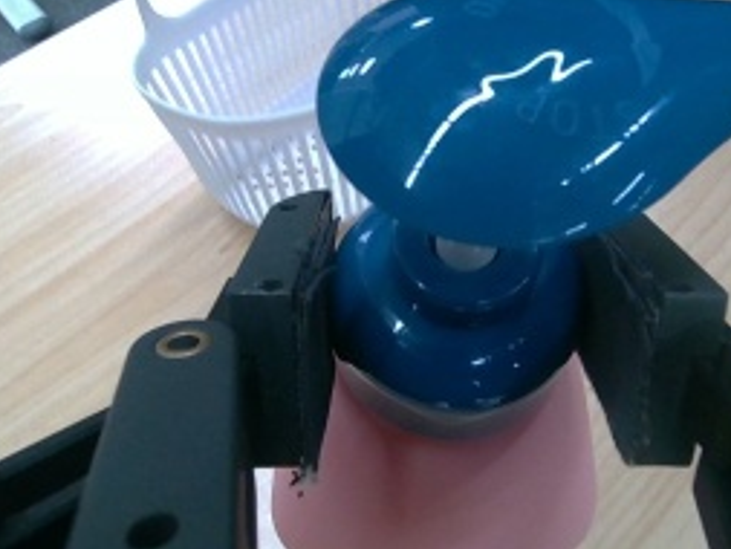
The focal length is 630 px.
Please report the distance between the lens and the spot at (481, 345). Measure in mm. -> 89 millimeters
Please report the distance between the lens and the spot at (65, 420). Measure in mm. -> 296 millimeters
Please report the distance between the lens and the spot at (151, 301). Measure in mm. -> 321 millimeters
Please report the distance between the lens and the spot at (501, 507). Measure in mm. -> 103 millimeters
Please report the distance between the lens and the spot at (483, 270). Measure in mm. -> 85 millimeters
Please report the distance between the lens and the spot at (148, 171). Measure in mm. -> 359 millimeters
